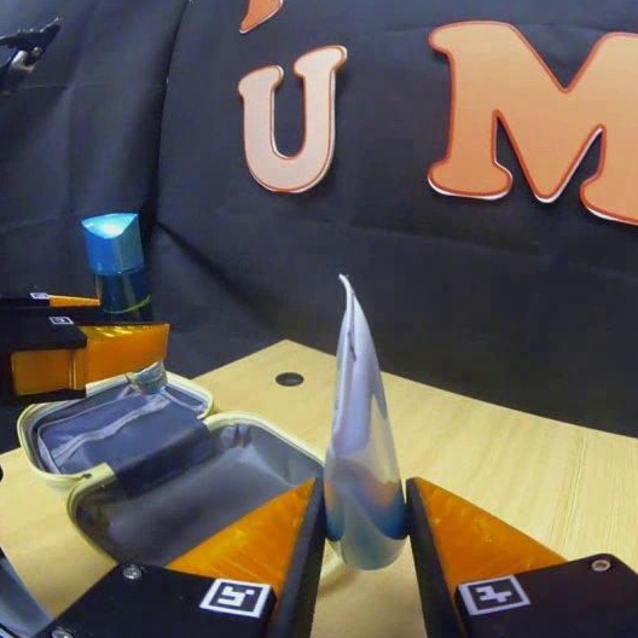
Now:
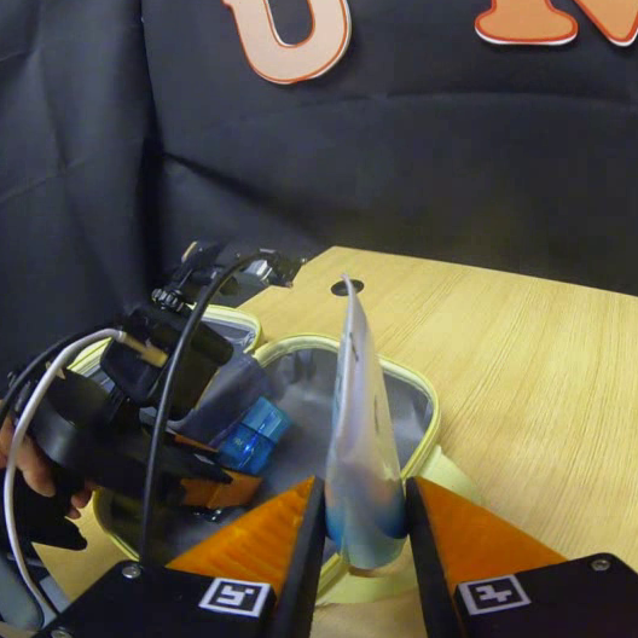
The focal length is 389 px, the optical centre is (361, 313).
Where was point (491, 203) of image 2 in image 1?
[416, 325]
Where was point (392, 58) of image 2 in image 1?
[359, 191]
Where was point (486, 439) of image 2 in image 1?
hidden
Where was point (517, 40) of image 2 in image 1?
[459, 192]
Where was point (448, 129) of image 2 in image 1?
[392, 261]
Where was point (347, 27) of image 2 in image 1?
[330, 152]
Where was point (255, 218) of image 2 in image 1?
[223, 301]
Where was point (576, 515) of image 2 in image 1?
hidden
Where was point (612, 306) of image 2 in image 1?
[507, 419]
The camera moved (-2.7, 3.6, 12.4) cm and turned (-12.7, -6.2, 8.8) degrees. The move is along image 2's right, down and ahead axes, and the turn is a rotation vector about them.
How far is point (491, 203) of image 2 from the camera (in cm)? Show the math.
Same point in image 1: (416, 325)
Lens distortion: too large to triangulate
Estimated depth: about 51.0 cm
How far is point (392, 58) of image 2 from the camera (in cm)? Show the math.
Same point in image 1: (359, 191)
Lens distortion: too large to triangulate
Estimated depth: about 41.9 cm
